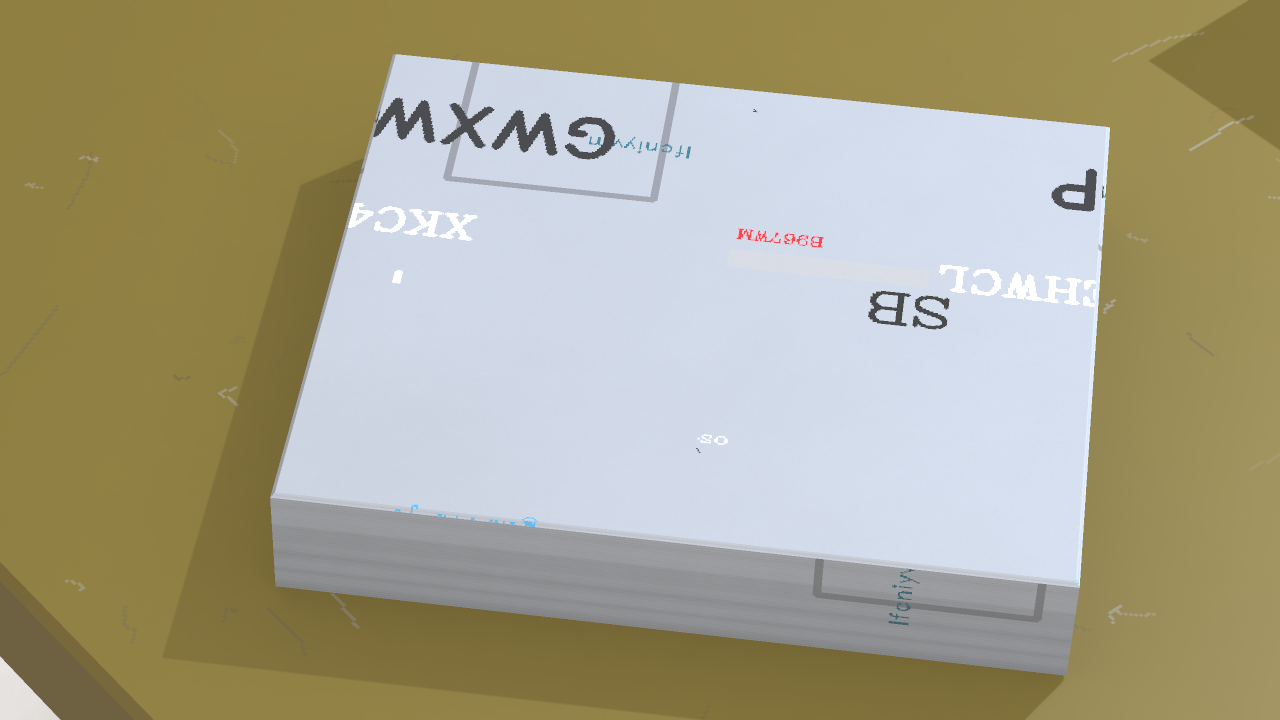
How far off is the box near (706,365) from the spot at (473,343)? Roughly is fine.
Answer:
5 cm
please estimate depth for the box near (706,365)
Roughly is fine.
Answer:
77 cm
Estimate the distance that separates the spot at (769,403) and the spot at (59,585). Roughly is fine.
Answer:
14 cm
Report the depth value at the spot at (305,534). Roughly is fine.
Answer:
75 cm
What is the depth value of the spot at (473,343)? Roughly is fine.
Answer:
78 cm
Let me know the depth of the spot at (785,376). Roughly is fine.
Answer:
77 cm
